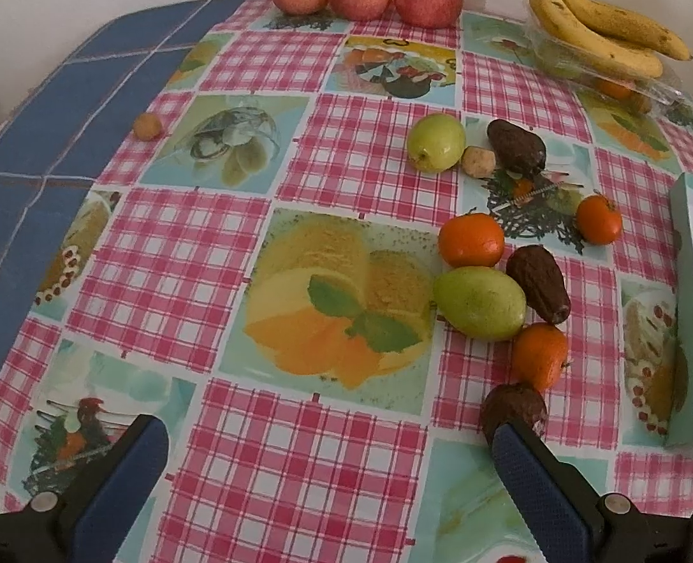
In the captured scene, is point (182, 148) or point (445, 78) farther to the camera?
point (445, 78)

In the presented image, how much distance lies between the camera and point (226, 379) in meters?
0.209

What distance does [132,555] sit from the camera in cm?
15.4

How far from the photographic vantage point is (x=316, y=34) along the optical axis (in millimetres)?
378

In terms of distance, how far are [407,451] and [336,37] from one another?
1.317ft

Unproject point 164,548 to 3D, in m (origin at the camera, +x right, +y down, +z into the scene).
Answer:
(-0.097, 0.143, 0.158)

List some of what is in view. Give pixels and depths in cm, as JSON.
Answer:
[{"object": "orange", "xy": [539, 356], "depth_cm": 18.2}, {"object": "dark wrinkled fruit", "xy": [511, 409], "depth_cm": 17.3}]

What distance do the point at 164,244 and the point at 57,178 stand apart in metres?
0.175

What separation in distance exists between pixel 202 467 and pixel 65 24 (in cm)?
82.9

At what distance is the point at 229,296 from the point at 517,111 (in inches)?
11.36

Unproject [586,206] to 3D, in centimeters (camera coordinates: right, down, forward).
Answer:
(16.9, -5.4, 23.5)

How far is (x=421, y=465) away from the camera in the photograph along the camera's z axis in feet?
0.606

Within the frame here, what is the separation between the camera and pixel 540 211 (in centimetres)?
26.0

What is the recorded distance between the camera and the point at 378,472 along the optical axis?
18.3 cm

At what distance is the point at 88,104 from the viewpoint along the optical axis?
13.91 inches

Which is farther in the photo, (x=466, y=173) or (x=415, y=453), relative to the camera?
(x=466, y=173)

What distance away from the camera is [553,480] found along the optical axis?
0.233 feet

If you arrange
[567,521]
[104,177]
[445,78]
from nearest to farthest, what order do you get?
[567,521] → [104,177] → [445,78]
